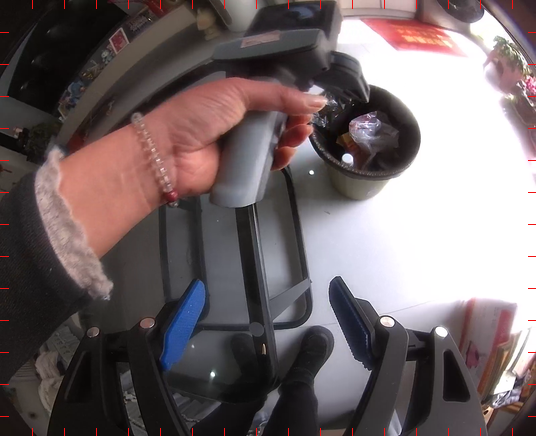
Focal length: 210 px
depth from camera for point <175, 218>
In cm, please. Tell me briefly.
Roughly 73 cm.
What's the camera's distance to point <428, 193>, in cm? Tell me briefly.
55 cm from the camera.
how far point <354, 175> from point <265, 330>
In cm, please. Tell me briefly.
Just about 34 cm.
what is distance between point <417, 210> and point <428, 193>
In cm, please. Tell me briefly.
Looks like 8 cm.
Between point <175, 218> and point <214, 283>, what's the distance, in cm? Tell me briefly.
Best guess: 29 cm.
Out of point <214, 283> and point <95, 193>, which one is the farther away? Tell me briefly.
Point <214, 283> is the farther one.
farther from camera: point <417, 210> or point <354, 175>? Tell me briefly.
Point <417, 210> is further.
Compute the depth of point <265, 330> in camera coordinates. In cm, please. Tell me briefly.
Roughly 22 cm from the viewpoint.
